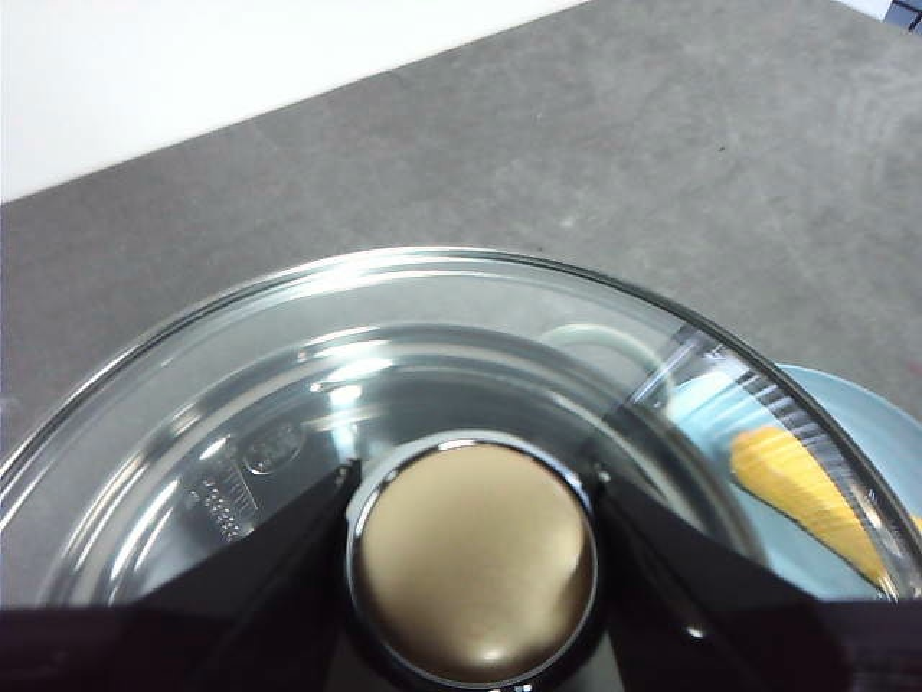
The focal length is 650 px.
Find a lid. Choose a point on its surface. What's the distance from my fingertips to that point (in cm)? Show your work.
Where the fingertips would meet: pixel (471, 479), depth: about 13.3 cm
Lid: pixel (327, 364), depth: about 18.0 cm
Ahead = object depth - fingertip depth = 18.0 - 13.3 = 4.7 cm
Right of the fingertips: about -4.0 cm
Down from the fingertips: about -2.2 cm
Distance = sqrt(ahead^2 + right^2 + down^2) = sqrt(4.7^2 + (-4.0)^2 + (-2.2)^2) = 6.6 cm
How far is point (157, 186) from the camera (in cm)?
53.8
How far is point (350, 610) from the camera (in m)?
0.10
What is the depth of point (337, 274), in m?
0.19
